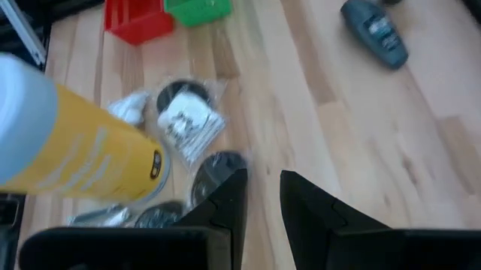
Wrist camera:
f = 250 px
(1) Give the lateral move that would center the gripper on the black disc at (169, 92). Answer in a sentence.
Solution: The side-to-side move that centers the gripper on the black disc at (169, 92) is 5.0 inches left.
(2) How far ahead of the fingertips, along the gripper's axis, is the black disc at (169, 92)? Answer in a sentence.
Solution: The axial distance from the jaws to the black disc at (169, 92) is 11.7 inches.
